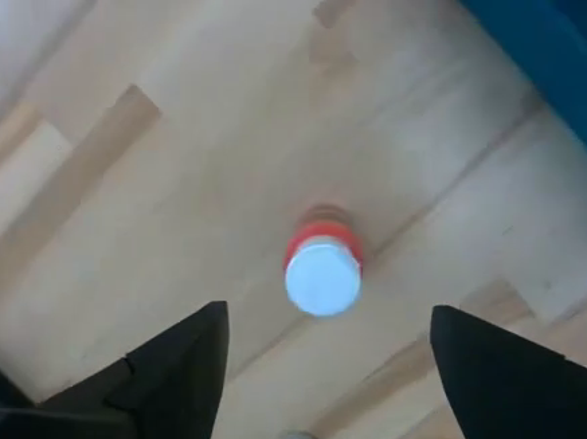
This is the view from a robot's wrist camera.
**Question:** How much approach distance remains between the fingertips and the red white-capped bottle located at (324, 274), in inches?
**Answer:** 1.8 inches

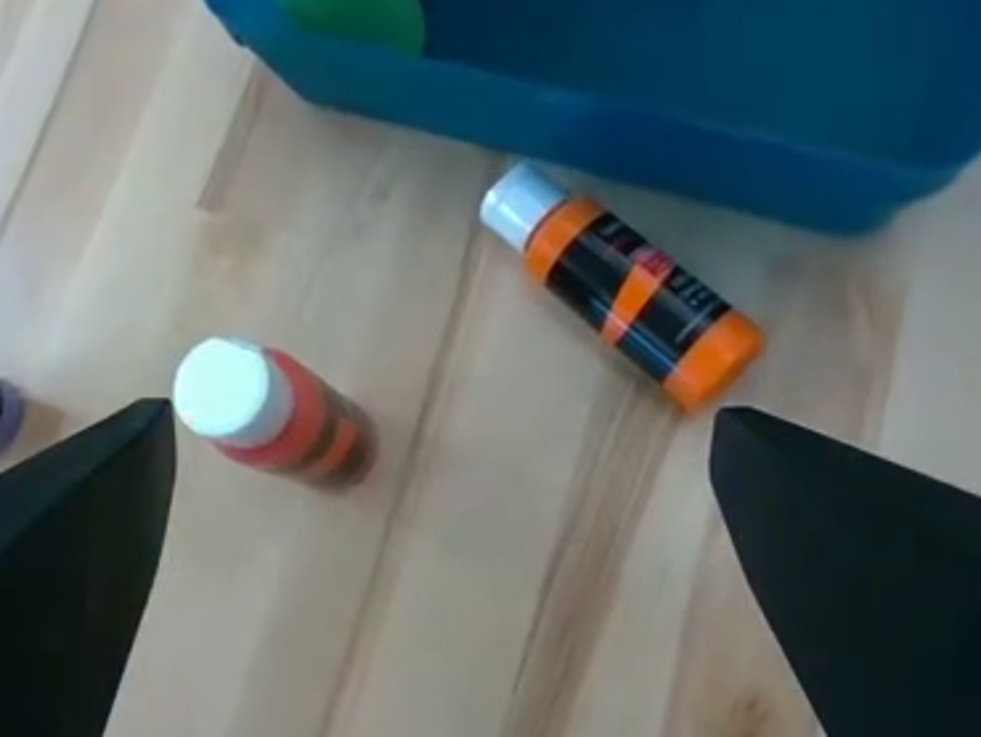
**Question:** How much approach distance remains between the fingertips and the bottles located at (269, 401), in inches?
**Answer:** 4.0 inches

